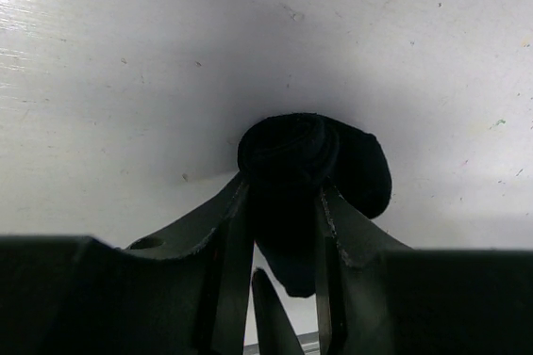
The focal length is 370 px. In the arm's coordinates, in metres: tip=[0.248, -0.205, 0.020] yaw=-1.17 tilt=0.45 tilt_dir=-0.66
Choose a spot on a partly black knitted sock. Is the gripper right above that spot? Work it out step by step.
Partly black knitted sock: at (290, 153)
Spot straight below the gripper: (285, 176)
Offset right in the image ≈ 0.000 m
Offset up in the image ≈ 0.016 m
Image right, in the arm's axes = (cos(yaw), sin(yaw)) = (cos(-1.17), sin(-1.17)) = (0.390, -0.921)
Image up, in the arm's axes = (-sin(yaw), cos(yaw)) = (0.921, 0.390)
Move = offset right × image right + offset up × image up = 0.000 × (0.390, -0.921) + 0.016 × (0.921, 0.390) = (0.015, 0.006) m
New position = tip + move = (0.248, -0.205) + (0.015, 0.006) = (0.263, -0.199) m
Distance to move = √(0.015² + 0.006²) = 0.016 m
Lined up (within 0.02 m)? 0.016 < 0.02, so yes
